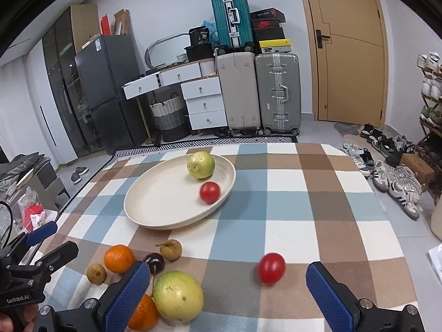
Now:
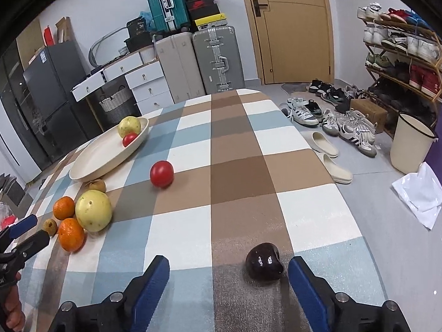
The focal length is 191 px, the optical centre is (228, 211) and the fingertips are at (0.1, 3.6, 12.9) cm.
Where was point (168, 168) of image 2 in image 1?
[281, 264]
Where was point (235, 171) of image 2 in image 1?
[346, 279]
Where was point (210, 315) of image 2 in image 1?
out of view
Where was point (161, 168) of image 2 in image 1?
[274, 264]
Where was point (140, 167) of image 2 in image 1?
[228, 236]
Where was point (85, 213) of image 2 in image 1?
[176, 310]
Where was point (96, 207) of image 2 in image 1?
[190, 305]
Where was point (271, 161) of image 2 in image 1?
[375, 272]
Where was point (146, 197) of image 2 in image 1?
[245, 289]
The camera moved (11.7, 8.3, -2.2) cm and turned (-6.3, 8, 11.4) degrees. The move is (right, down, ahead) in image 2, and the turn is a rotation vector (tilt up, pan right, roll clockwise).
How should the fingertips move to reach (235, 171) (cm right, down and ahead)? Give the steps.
Same point in image 1: (346, 279)
Lens distortion: too large to triangulate
Estimated depth ≈ 23.7 cm
Right of the camera = (x - centre x) · depth / focal length = (235 - 228) · 23.7 / 191 = 0.9 cm
Down from the camera = (y - centre y) · depth / focal length = (171 - 211) · 23.7 / 191 = -5.0 cm
Offset = (right, down, depth) - fingertips = (0.9, -5.0, 23.7) - (0.1, 3.6, 12.9) = (0.8, -8.6, 10.8) cm
Would the fingertips close on that exact spot? no
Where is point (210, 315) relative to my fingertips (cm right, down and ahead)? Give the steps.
Same point in image 1: out of view, so can't triangulate
Estimated depth ≈ 13.7 cm
Right of the camera ≈ -1.4 cm
Down from the camera ≈ 8.4 cm
Offset = (right, down, depth) - fingertips = (-1.4, 8.4, 13.7) - (0.1, 3.6, 12.9) = (-1.5, 4.8, 0.8) cm
Would the fingertips close on that exact spot? no
